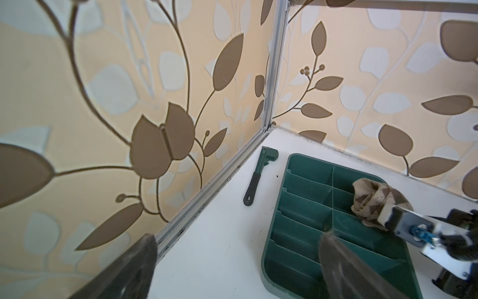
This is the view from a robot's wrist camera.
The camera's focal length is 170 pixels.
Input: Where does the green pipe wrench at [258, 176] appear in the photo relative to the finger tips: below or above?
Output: Above.
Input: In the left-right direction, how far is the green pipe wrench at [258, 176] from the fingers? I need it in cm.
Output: Right: 6.5cm.
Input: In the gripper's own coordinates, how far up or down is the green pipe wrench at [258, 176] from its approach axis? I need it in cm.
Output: Down: 20.4cm.
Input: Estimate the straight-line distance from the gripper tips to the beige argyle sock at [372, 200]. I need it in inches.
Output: 14.1in.
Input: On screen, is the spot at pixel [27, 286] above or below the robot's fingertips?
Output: Below.
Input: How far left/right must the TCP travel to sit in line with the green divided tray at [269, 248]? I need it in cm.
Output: Right: 6.4cm.
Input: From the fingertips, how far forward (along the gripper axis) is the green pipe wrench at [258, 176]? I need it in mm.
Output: 351mm.
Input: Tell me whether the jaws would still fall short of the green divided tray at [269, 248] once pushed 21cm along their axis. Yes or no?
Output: No.
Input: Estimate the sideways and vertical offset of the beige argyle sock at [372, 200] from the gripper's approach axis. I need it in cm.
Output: Right: 26.9cm, then down: 14.6cm.
